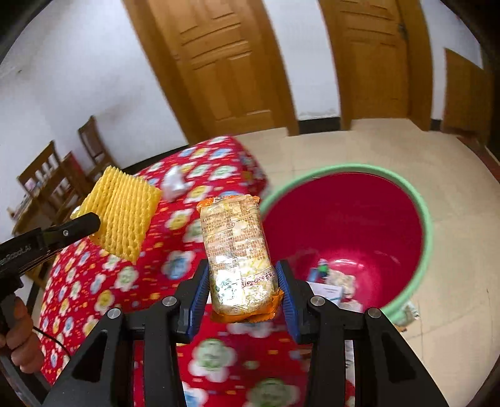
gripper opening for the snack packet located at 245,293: 3.6 cm
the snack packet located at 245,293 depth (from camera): 10.0 cm
